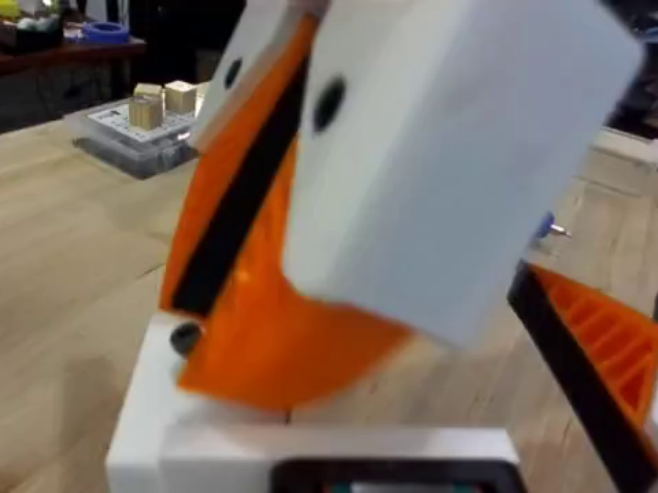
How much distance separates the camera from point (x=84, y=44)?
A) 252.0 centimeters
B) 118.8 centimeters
B) 118.8 centimeters
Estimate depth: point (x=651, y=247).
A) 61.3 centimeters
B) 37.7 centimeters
A) 61.3 centimeters
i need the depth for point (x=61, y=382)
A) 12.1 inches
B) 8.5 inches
A) 12.1 inches
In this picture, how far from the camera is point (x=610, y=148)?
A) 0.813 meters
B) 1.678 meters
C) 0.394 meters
A) 0.813 meters
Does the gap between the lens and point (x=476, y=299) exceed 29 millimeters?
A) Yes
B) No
A) Yes
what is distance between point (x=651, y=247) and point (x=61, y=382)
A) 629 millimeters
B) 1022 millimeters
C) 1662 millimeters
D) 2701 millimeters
A) 629 millimeters
